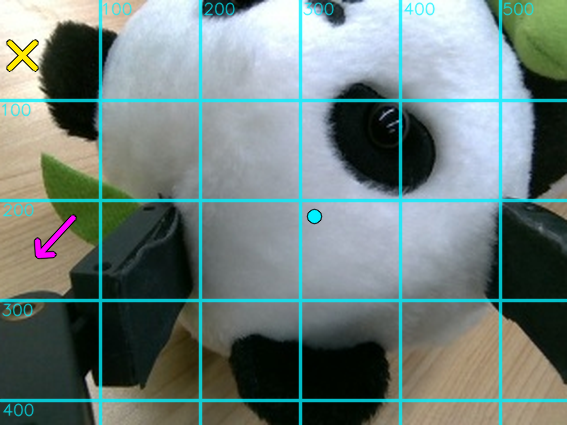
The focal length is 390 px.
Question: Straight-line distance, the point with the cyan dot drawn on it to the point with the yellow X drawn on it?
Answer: About 7.7 inches

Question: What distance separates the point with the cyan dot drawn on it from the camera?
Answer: About 3.0 inches

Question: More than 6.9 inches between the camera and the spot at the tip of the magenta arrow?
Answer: No

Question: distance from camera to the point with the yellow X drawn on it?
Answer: About 7.6 inches

